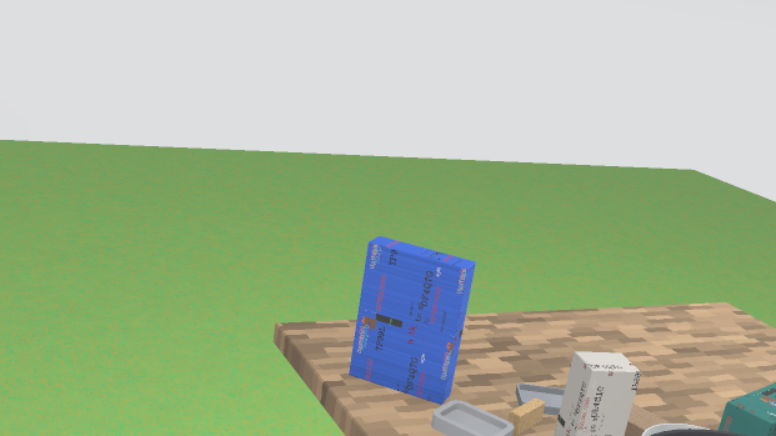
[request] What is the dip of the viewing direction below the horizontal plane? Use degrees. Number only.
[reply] 16
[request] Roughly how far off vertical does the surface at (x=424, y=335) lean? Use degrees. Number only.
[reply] 0
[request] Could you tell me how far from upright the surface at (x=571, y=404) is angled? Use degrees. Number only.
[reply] 0
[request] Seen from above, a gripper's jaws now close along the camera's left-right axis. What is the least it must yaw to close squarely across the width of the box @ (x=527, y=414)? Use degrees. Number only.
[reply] 37
